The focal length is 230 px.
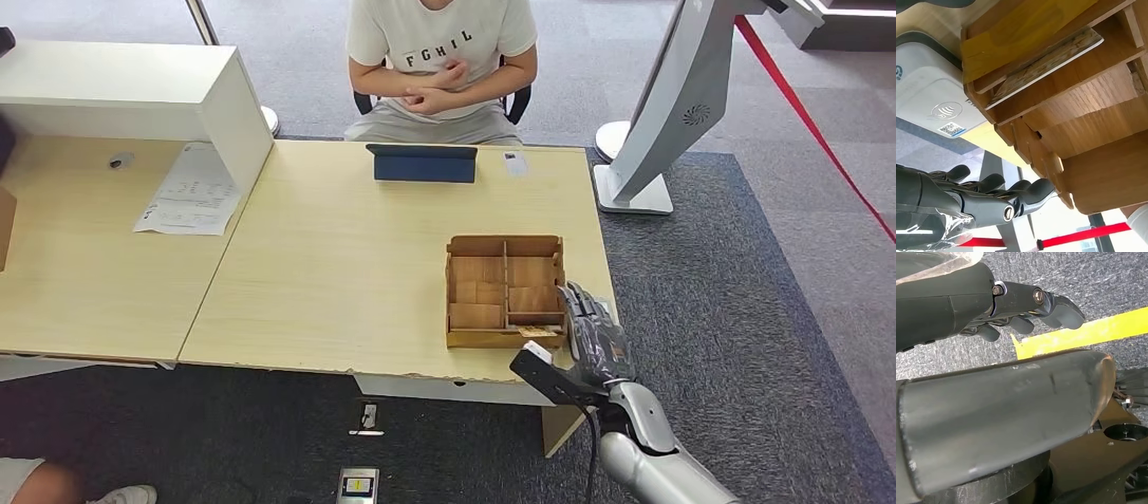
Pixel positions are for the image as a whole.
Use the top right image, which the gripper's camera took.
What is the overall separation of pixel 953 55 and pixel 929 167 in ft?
7.216

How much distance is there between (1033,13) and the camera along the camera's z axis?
14.5cm

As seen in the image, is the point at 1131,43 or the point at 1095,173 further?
the point at 1095,173

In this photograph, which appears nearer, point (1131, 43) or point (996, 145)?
point (1131, 43)

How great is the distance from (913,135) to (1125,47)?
5.736 ft

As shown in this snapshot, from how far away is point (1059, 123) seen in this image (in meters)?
0.211

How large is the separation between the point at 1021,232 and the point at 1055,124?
3.921 feet

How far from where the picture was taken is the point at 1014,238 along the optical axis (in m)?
1.173

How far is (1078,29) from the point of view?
0.124 m

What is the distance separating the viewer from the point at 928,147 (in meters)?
1.833

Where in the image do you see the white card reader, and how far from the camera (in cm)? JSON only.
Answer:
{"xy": [924, 100], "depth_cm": 19.8}

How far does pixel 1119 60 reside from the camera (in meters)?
0.134

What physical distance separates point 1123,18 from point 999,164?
1293mm

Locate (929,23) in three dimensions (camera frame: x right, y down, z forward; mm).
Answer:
(-72, -81, 169)

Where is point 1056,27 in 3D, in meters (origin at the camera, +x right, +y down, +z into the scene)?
(0.019, -0.056, 0.132)

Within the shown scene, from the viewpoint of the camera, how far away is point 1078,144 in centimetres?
24.3

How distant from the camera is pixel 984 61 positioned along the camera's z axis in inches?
5.88

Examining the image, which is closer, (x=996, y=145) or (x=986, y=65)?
(x=986, y=65)

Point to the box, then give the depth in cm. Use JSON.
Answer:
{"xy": [923, 87], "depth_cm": 18.4}
